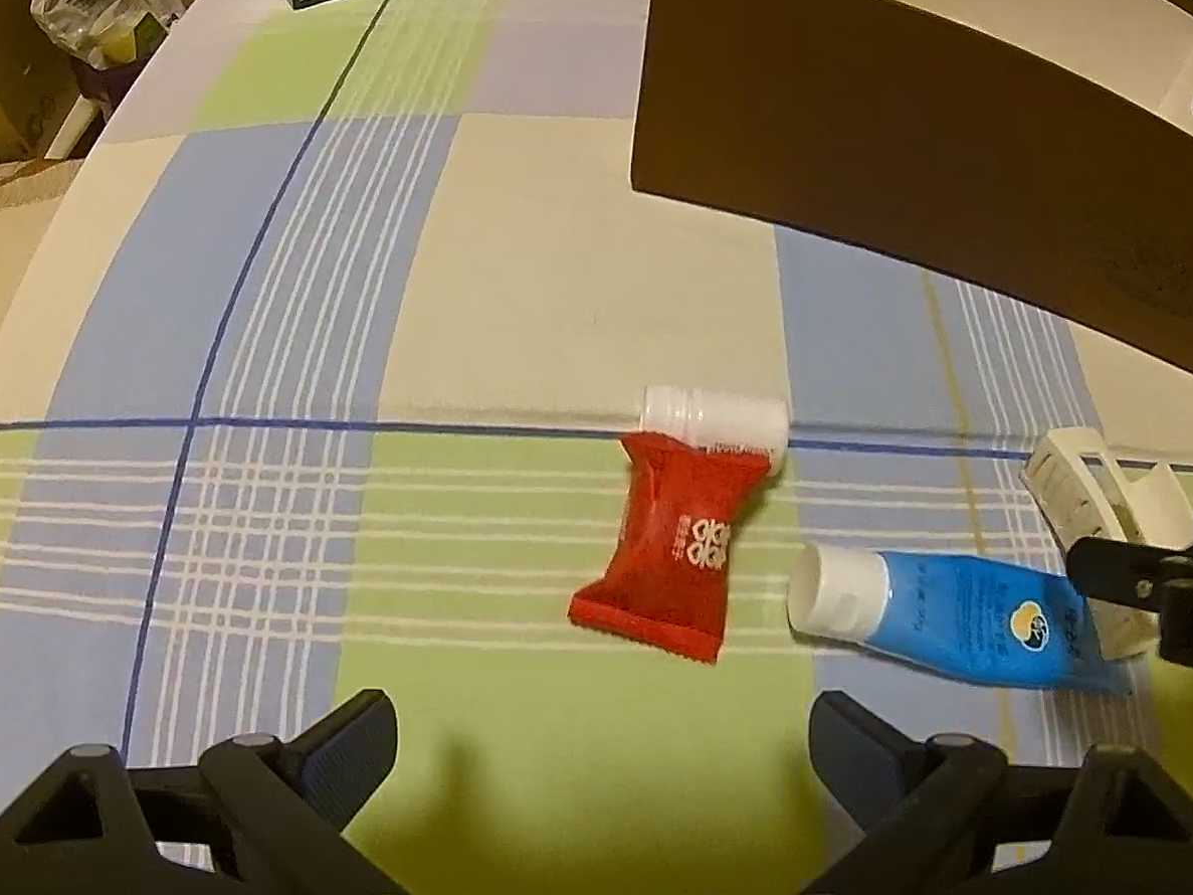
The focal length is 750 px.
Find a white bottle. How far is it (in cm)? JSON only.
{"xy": [743, 423], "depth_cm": 23.6}
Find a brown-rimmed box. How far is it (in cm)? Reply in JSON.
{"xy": [927, 73], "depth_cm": 21.1}
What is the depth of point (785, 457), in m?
0.257
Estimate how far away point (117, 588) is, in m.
0.220
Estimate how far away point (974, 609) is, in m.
0.226
